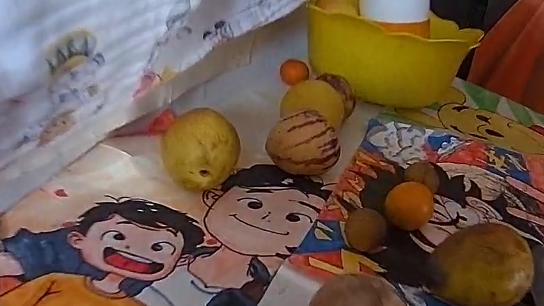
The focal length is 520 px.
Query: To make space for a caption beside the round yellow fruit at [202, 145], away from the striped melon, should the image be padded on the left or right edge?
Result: left
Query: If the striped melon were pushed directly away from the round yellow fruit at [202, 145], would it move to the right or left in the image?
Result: right
